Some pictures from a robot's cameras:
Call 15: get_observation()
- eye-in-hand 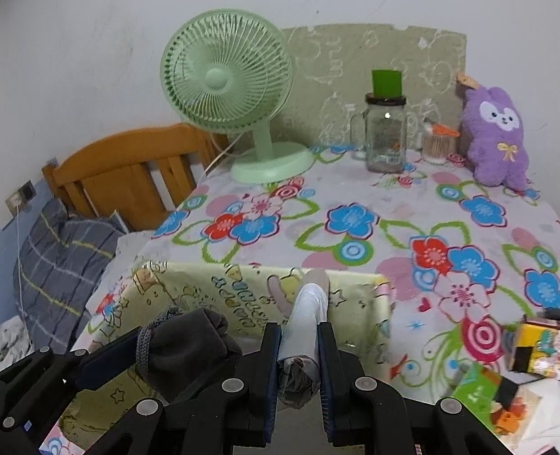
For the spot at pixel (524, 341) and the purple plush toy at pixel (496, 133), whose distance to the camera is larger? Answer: the purple plush toy at pixel (496, 133)
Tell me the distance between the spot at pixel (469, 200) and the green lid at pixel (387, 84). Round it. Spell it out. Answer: twenty-three centimetres
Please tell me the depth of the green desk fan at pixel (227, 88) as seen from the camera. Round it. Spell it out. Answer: thirty-seven centimetres
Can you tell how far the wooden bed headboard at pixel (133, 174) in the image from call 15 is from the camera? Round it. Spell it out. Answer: seventy-nine centimetres
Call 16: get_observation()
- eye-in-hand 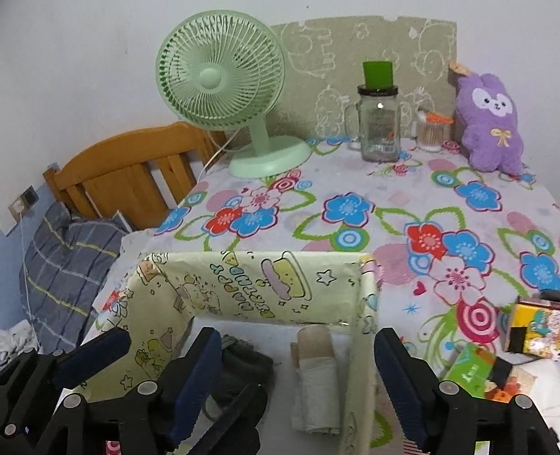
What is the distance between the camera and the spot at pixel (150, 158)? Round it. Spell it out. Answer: seventy-five centimetres
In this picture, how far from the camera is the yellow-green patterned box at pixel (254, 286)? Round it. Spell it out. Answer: twenty-two centimetres
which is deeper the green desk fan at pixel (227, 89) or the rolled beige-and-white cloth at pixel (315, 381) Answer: the green desk fan
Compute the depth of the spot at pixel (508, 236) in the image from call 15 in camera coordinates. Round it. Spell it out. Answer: twenty-nine centimetres
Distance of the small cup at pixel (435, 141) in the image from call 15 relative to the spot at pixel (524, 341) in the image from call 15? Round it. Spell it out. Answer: forty-two centimetres
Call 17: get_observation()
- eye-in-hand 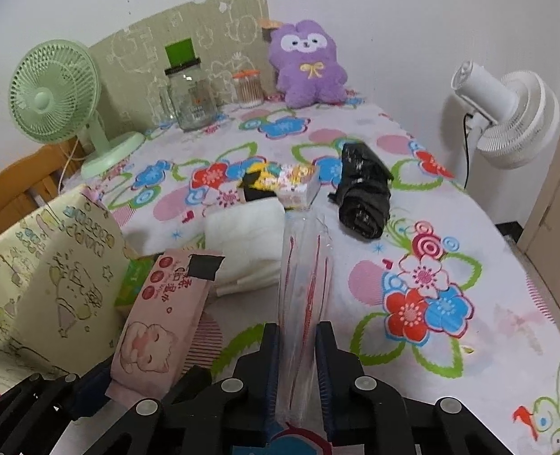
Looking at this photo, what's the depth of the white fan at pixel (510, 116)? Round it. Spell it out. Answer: forty-three centimetres
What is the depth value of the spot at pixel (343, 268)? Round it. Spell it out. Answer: twenty centimetres
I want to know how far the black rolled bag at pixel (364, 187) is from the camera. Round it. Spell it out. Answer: twenty-three centimetres
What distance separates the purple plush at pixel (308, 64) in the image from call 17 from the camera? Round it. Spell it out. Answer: forty-six centimetres
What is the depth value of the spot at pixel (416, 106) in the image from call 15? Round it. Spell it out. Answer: fifty centimetres
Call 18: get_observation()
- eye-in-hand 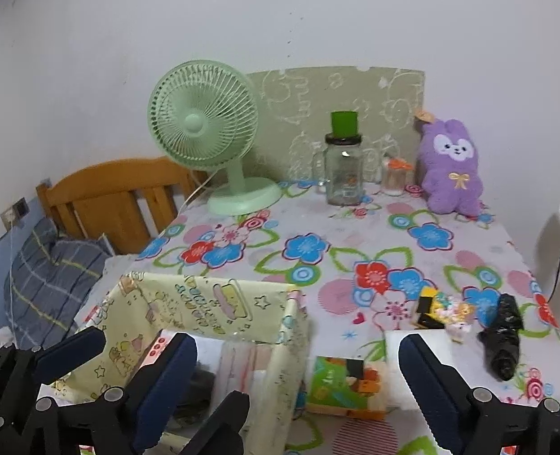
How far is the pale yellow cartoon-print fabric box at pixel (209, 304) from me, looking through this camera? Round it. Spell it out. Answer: twenty-six centimetres
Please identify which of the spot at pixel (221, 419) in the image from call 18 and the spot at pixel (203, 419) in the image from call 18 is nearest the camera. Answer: the spot at pixel (221, 419) in the image from call 18
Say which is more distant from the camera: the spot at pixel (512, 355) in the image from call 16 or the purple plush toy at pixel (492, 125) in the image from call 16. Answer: the purple plush toy at pixel (492, 125) in the image from call 16
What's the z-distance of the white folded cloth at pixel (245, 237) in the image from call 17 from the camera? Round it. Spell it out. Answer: twenty-one centimetres
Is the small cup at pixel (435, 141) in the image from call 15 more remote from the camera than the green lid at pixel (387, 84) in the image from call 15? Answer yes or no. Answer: yes
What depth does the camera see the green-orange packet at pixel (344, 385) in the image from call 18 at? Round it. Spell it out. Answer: twenty-one centimetres
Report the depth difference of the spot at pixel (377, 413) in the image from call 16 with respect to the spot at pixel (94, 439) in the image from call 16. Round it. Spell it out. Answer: twelve centimetres
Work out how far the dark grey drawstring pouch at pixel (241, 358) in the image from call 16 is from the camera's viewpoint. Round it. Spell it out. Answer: twenty centimetres
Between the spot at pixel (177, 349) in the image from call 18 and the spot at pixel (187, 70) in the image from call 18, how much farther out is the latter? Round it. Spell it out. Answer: thirty-one centimetres
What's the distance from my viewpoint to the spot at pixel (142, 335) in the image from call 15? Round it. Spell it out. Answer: thirteen centimetres
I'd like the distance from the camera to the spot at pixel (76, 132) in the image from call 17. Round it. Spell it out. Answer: forty-one centimetres
